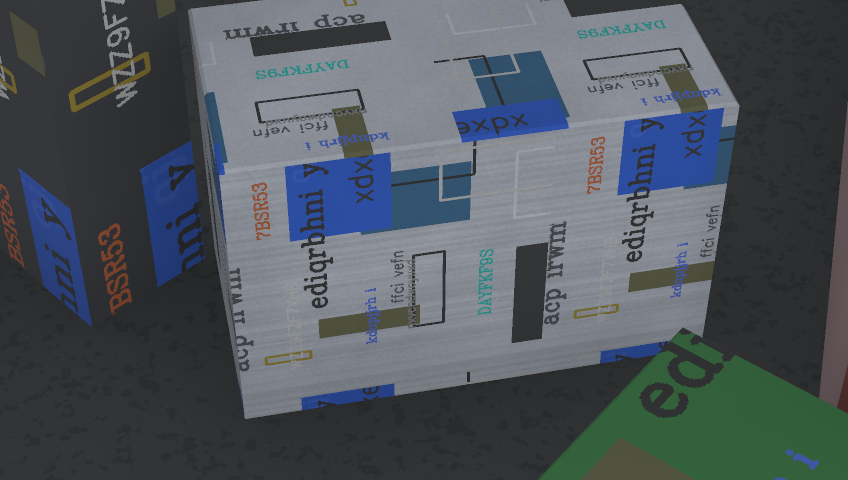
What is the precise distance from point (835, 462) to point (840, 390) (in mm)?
28

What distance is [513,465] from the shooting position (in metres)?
0.410

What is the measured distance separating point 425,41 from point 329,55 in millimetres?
23

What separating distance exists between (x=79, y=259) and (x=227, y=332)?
43 millimetres

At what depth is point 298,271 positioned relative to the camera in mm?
390

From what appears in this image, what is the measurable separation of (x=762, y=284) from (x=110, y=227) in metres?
0.172

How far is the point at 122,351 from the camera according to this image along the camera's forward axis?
0.437 metres

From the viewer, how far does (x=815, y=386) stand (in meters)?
0.429

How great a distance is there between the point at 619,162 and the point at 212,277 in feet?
0.414

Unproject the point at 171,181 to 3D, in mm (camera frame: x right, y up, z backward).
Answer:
(-65, 15, -436)

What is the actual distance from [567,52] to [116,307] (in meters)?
0.138

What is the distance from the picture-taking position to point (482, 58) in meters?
0.395

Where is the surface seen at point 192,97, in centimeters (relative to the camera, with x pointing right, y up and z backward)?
(-7.0, 4.3, -51.5)

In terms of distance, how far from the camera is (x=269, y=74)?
0.391 metres

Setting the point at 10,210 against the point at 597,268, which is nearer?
the point at 597,268

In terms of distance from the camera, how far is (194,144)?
0.499m

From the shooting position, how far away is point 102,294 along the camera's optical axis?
1.439 ft

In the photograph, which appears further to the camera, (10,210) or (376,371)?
(10,210)

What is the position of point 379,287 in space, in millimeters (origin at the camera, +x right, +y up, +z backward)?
(-10, -11, -398)

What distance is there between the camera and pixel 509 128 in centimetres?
37.6
